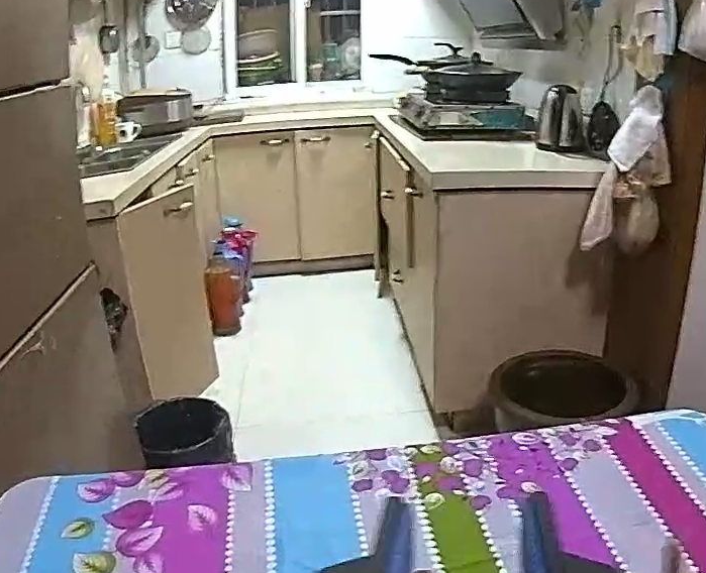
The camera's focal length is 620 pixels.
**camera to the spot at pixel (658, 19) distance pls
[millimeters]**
1195 millimeters.

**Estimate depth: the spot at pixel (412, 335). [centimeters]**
218.7 centimeters.

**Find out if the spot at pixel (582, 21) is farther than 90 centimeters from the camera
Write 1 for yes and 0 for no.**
1

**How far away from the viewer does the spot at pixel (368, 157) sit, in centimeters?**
291.0 centimeters.

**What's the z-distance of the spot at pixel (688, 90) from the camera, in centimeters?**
119.8 centimeters.

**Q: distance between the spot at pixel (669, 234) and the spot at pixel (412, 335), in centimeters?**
104.2 centimeters.

